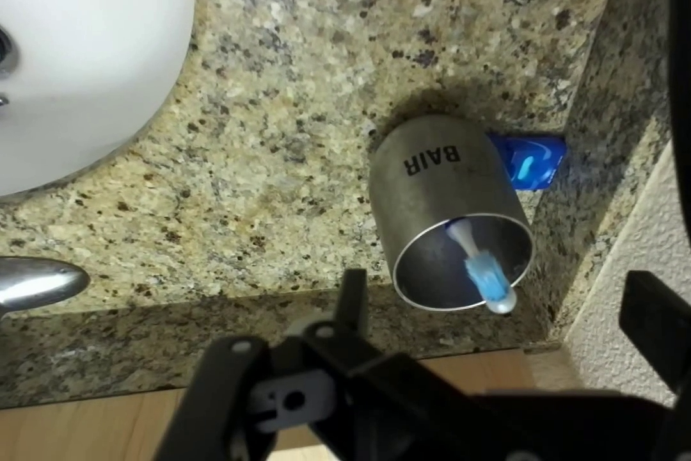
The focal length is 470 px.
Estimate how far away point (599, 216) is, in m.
0.295
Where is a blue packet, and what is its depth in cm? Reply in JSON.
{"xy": [534, 162], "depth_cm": 32.2}
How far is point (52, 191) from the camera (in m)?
0.307
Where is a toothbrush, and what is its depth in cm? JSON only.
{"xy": [484, 275], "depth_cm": 15.8}
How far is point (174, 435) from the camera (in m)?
0.082
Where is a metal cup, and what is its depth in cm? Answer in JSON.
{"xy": [441, 169], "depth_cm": 24.4}
